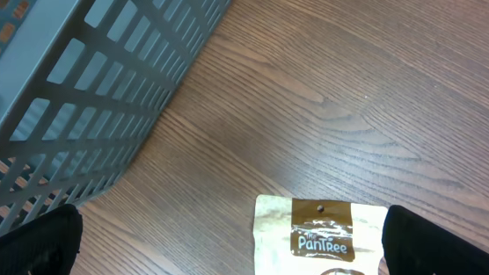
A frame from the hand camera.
the grey plastic basket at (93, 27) along-axis distance ahead of gripper (inches) = 3.5
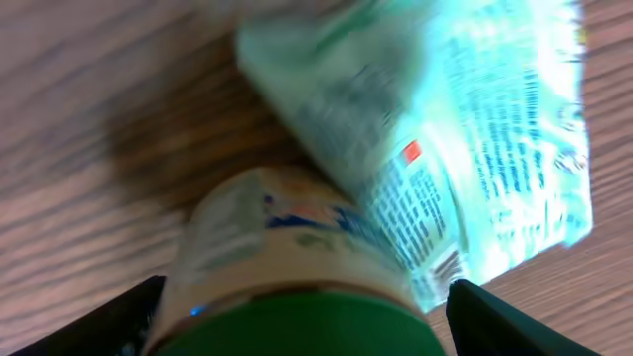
the snack bag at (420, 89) along-axis distance ahead of gripper (inches) = 1.1
